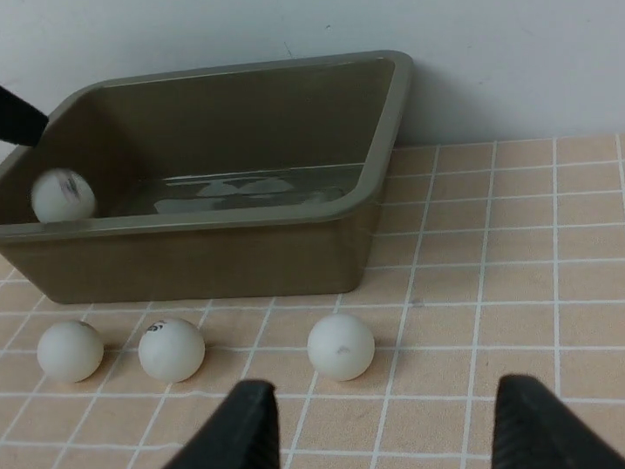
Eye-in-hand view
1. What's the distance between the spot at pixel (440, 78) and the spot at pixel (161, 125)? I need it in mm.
246 millimetres
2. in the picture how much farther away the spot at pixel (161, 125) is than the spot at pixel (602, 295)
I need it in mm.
221 millimetres
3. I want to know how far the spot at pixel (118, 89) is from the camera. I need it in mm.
690 millimetres
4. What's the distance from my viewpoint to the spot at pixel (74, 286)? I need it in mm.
584 millimetres
